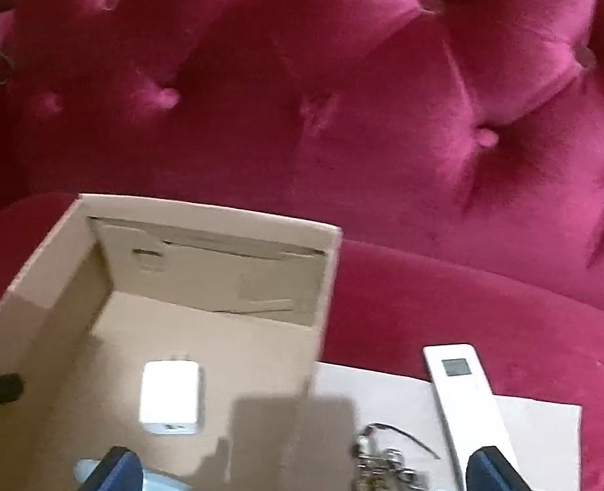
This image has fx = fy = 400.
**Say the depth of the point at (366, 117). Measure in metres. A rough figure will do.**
0.40 m

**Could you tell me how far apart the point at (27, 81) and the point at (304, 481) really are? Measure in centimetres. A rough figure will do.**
61 cm

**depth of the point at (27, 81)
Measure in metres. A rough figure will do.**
0.45 m

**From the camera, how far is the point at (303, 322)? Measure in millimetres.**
350 mm

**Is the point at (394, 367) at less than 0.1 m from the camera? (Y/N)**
N

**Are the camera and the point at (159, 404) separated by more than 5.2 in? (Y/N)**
Y

